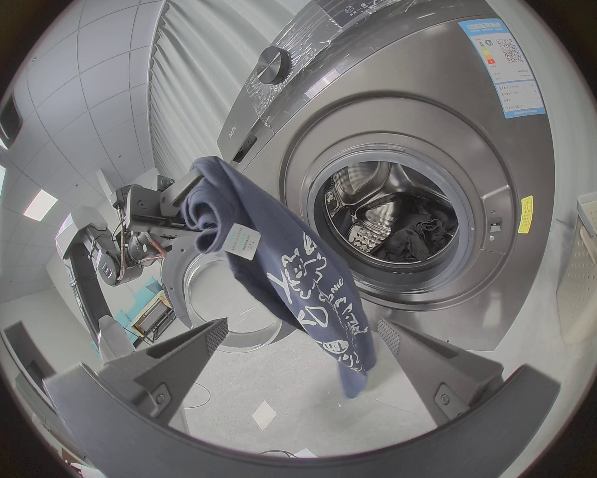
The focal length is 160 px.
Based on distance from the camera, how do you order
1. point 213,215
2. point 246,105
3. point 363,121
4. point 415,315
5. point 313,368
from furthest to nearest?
1. point 313,368
2. point 415,315
3. point 246,105
4. point 363,121
5. point 213,215

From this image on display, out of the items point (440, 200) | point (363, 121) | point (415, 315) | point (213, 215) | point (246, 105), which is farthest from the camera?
point (440, 200)

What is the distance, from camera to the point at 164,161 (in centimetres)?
238.0

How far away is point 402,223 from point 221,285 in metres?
0.578

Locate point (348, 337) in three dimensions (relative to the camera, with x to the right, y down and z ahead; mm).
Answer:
(70, 138, 197)

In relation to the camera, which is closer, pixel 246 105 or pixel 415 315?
pixel 246 105

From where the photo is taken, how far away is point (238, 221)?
13.3 cm

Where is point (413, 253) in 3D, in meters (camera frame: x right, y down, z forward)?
(0.297, 0.040, 0.361)

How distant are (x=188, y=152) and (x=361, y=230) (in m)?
2.078

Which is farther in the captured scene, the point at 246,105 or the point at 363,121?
the point at 246,105

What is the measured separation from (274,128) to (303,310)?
0.954 feet

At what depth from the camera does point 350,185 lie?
574 mm

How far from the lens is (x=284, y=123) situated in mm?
233

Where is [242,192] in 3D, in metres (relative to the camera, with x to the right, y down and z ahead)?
(-0.049, -0.040, 0.134)

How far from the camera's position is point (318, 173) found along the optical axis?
0.271 meters

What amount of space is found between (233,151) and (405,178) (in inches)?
19.33

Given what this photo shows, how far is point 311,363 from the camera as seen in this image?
57.9cm

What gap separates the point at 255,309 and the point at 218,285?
0.427 ft

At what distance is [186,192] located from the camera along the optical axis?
0.141 m

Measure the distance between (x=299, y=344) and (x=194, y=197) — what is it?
2.636 feet

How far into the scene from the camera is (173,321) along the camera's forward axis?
77.99 inches

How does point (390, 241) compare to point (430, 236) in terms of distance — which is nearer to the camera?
point (430, 236)

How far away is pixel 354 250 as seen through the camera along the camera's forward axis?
1.460 feet
